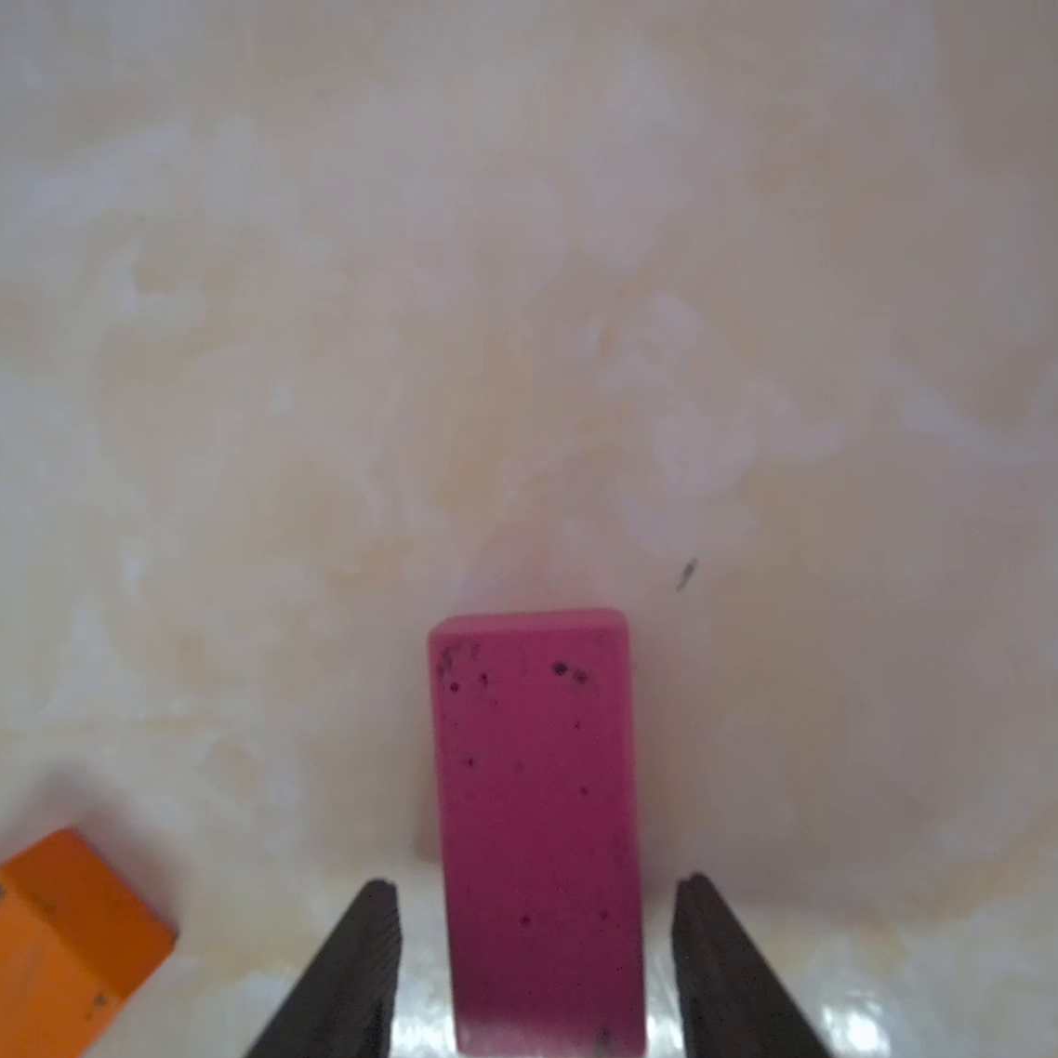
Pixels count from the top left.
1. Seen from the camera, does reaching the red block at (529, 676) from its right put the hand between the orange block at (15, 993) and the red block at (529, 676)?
no
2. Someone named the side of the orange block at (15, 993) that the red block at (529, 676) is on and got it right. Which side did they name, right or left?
right
